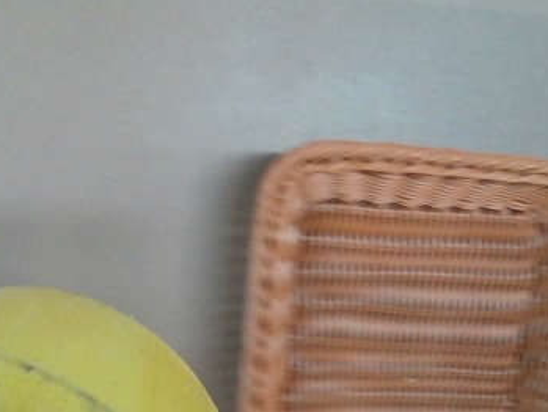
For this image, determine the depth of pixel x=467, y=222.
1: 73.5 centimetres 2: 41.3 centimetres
2
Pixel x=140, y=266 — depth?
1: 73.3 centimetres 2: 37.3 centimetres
2
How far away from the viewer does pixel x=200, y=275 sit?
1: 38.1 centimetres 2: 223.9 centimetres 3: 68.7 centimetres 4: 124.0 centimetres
1
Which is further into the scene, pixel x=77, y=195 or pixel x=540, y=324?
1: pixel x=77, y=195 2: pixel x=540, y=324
2
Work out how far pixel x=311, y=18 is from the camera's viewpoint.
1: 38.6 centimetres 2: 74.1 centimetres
1
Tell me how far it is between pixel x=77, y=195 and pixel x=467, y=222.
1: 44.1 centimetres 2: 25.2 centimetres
2
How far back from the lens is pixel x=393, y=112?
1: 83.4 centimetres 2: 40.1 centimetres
2
